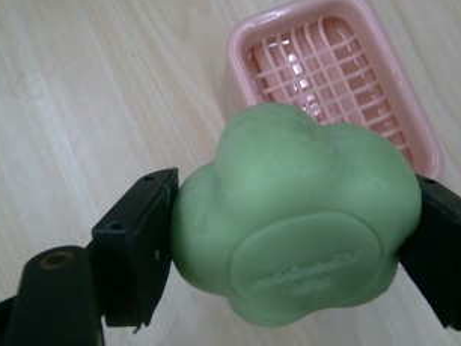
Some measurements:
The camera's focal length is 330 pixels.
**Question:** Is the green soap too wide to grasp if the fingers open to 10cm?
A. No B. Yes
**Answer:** A

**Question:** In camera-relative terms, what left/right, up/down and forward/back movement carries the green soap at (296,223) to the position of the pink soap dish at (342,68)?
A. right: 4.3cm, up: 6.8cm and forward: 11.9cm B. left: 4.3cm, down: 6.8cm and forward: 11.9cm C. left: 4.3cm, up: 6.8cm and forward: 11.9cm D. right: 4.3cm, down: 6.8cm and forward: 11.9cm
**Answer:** A

